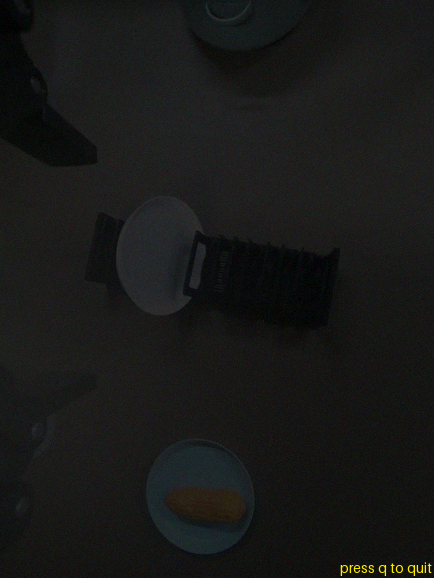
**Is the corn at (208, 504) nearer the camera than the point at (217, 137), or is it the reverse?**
The corn at (208, 504)

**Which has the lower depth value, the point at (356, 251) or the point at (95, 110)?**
The point at (356, 251)

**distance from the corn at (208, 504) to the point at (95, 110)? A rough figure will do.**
765 mm

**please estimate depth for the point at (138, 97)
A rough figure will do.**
693 mm

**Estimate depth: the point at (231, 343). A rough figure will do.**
616 mm

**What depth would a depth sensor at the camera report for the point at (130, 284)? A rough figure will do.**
508 mm

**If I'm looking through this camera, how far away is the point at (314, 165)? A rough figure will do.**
618 mm

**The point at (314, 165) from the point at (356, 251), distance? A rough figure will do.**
170 mm

